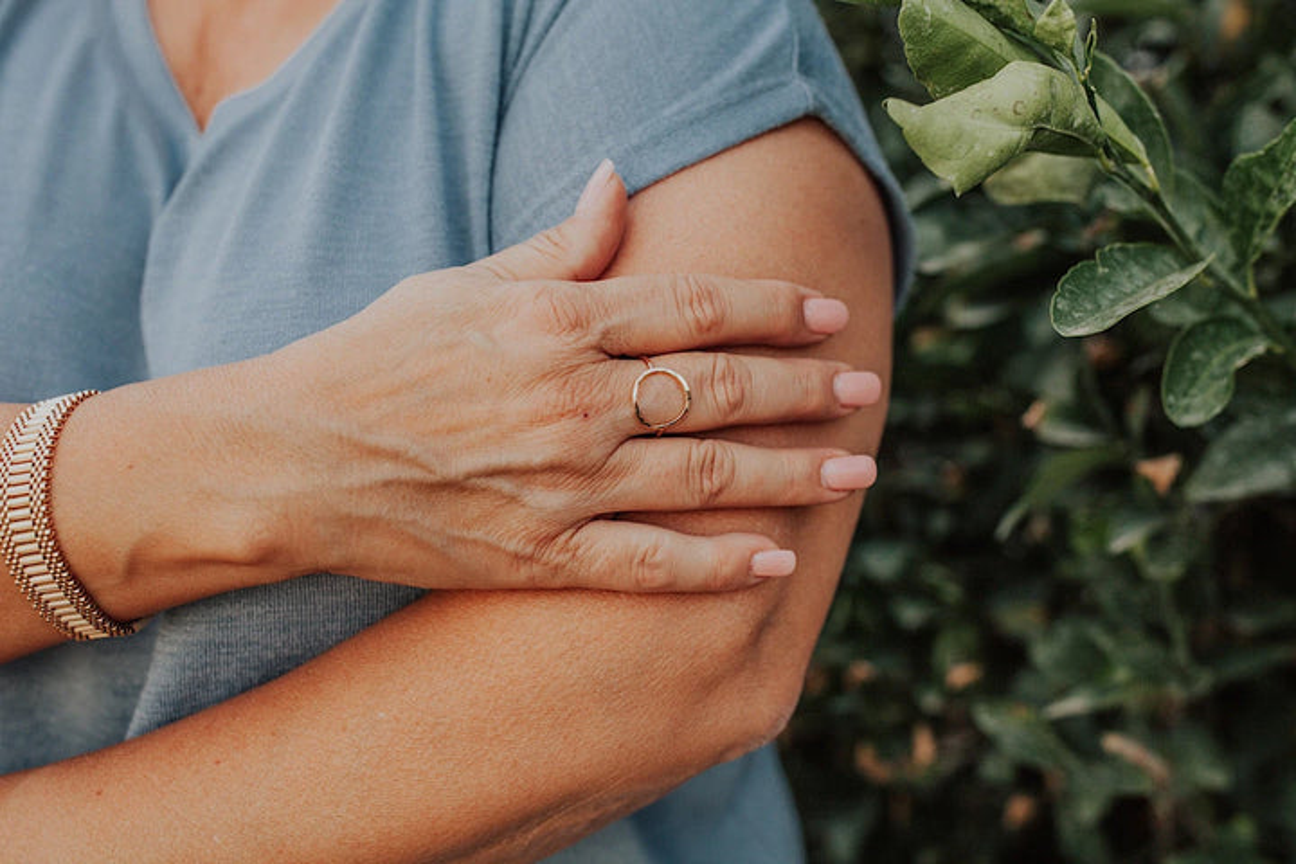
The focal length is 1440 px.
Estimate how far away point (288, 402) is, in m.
0.405
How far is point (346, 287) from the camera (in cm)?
44.7
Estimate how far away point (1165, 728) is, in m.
0.566
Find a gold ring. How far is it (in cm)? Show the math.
Pixel: (674, 378)
Opposite edges: (645, 357), (668, 427)
Size in pixels = sqrt((668 - 645)^2 + (427 - 357)^2) = 74 px
True size ≈ 2.1 cm
Distance = focal length * true size / size in pixels = 1440 * 2.1 / 74 = 40.9 cm
